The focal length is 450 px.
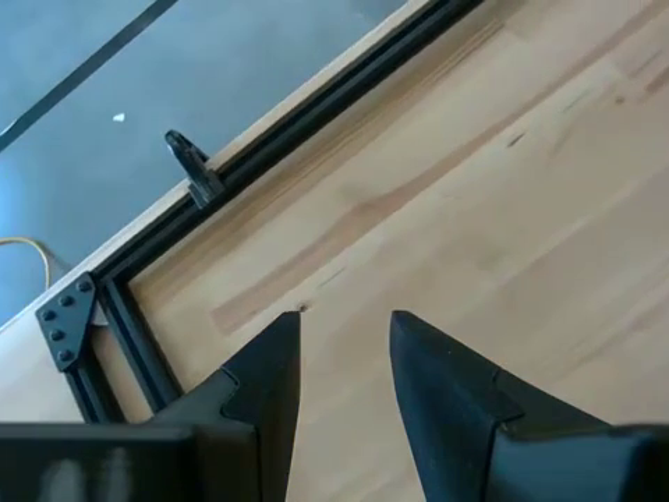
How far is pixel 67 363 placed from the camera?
35.0 cm

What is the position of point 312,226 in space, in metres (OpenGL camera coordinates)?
(-0.018, 0.019, -0.357)

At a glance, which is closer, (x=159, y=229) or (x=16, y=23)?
(x=159, y=229)

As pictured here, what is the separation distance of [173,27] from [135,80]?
234mm

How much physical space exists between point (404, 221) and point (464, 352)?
0.26 m

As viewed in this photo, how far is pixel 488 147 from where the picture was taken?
341 mm

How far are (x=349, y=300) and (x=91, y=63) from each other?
176.4 centimetres

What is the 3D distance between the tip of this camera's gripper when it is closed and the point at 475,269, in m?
0.23

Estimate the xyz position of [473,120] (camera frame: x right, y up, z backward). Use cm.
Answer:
(10.4, 9.9, -34.8)

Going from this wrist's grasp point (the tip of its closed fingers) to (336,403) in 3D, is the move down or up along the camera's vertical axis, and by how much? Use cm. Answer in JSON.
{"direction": "down", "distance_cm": 8.9}

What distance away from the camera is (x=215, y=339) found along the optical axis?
0.35 metres

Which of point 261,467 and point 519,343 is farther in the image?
point 519,343

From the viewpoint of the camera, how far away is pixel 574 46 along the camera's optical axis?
0.34 m

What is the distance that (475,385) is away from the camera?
71mm

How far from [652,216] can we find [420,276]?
6.10 inches

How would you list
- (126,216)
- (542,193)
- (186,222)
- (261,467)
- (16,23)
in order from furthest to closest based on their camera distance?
(16,23) > (126,216) > (186,222) > (542,193) > (261,467)

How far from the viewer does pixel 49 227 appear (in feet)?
4.94

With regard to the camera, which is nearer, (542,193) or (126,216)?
(542,193)

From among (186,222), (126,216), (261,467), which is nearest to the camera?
(261,467)

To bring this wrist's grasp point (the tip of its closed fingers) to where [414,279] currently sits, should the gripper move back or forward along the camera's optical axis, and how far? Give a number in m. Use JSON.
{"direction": "forward", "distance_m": 0.220}

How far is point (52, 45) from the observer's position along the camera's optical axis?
171.8cm

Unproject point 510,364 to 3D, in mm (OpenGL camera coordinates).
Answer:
(116, -75, -303)

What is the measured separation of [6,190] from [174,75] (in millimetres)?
770

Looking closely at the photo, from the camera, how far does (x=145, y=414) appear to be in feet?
1.12

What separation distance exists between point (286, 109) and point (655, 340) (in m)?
0.31

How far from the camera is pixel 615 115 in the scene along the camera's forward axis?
1.070 feet

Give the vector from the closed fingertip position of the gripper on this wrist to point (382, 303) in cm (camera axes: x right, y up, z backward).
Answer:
(3.0, -1.8, -22.1)
